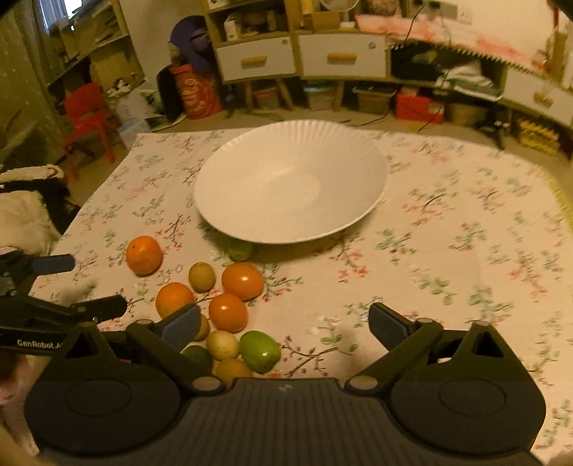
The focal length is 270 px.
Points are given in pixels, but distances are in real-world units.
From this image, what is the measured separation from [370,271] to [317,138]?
193mm

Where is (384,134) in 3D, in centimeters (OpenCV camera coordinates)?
(15.0, -16.6, 36.0)

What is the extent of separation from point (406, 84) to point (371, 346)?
1.158 m

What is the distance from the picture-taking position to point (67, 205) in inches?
19.41

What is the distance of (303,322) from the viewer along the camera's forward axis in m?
0.208

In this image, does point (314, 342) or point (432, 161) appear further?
point (432, 161)

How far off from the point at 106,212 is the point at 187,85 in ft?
3.840

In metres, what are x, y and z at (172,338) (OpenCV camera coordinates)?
(-0.045, 0.038, 0.096)

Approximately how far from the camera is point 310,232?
8.78 inches

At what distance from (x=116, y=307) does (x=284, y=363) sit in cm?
13.9

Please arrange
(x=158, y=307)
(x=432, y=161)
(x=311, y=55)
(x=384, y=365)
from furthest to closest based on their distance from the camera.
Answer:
(x=311, y=55)
(x=432, y=161)
(x=158, y=307)
(x=384, y=365)

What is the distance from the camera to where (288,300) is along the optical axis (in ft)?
0.727

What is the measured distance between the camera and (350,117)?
1081 millimetres

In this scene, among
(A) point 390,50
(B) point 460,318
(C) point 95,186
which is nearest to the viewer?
(B) point 460,318

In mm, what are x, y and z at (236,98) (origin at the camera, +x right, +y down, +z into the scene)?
(-258, -778, 1256)

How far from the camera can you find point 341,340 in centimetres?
19.3

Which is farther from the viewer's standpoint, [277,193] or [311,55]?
[311,55]

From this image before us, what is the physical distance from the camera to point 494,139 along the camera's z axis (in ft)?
2.843

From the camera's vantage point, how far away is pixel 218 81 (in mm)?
1234

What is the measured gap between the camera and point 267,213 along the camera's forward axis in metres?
0.278

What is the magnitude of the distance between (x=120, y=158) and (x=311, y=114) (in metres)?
1.070

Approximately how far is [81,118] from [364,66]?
5.478ft
